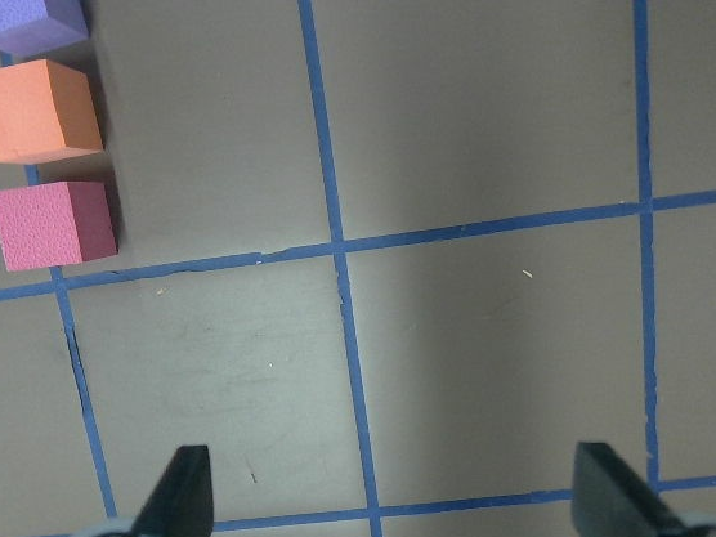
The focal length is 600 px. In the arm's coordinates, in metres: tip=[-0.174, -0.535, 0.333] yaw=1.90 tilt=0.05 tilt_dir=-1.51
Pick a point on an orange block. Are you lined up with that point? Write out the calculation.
Orange block: at (35, 108)
Where the gripper would land: (392, 275)
Gap right in the image ≈ -0.249 m
Gap up in the image ≈ 0.128 m
Image right, in the arm's axes = (cos(yaw), sin(yaw)) = (cos(1.90), sin(1.90)) = (-0.323, 0.946)
Image up, in the arm's axes = (-sin(yaw), cos(yaw)) = (-0.946, -0.323)
Move = gap right × image right + gap up × image up = -0.249 × (-0.323, 0.946) + 0.128 × (-0.946, -0.323) = (-0.041, -0.277) m
Target = tip + move = (-0.174, -0.535) + (-0.041, -0.277) = (-0.215, -0.812) m
Length of the move = √((-0.041)² + (-0.277)²) = 0.280 m
Lined up (within 0.02 m)? 0.280 ≥ 0.02, so no
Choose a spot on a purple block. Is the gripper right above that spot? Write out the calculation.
Purple block: at (16, 26)
Where the gripper would land: (392, 275)
Gap right in the image ≈ -0.254 m
Gap up in the image ≈ 0.182 m
Image right, in the arm's axes = (cos(yaw), sin(yaw)) = (cos(1.90), sin(1.90)) = (-0.323, 0.946)
Image up, in the arm's axes = (-sin(yaw), cos(yaw)) = (-0.946, -0.323)
Move = gap right × image right + gap up × image up = -0.254 × (-0.323, 0.946) + 0.182 × (-0.946, -0.323) = (-0.090, -0.299) m
Target = tip + move = (-0.174, -0.535) + (-0.090, -0.299) = (-0.264, -0.834) m
Length of the move = √((-0.090)² + (-0.299)²) = 0.312 m
Lined up (within 0.02 m)? 0.312 ≥ 0.02, so no
